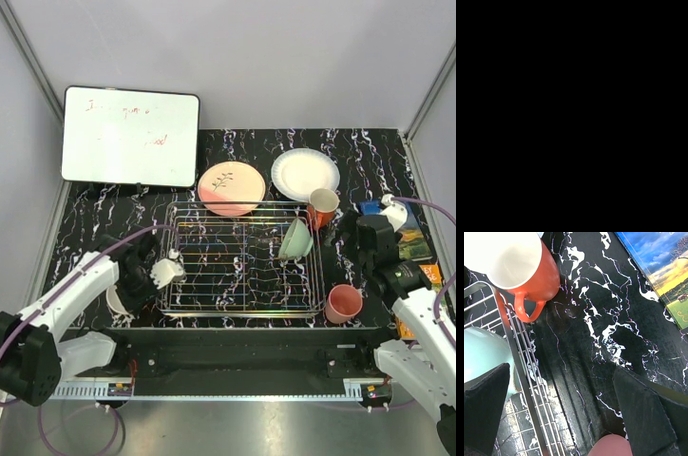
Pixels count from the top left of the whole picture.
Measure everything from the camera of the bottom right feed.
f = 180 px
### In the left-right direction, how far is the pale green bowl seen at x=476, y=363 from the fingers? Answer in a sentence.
Measured left/right from the fingertips, the pale green bowl seen at x=476, y=363 sits 8.9 centimetres to the left.

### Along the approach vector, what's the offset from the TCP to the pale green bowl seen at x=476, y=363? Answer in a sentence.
The axial distance from the jaws to the pale green bowl seen at x=476, y=363 is 3.0 centimetres.

